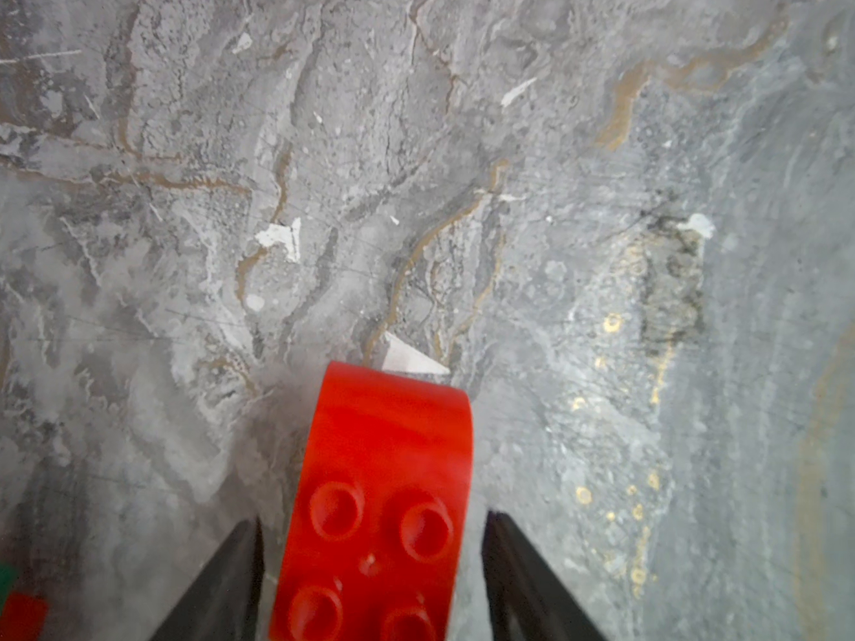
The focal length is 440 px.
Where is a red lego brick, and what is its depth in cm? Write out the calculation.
Position in the image: (374, 542)
Opposite edges: (296, 503), (461, 536)
Apparent span = sqrt((461 - 296)^2 + (536 - 503)^2) = 168 px
Real span: about 3.0 cm
Distance = focal length * real span / apparent span = 440 * 3.0 / 168 = 7.9 cm
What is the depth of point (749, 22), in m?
0.138
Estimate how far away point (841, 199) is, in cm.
12.9
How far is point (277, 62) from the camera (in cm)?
13.4
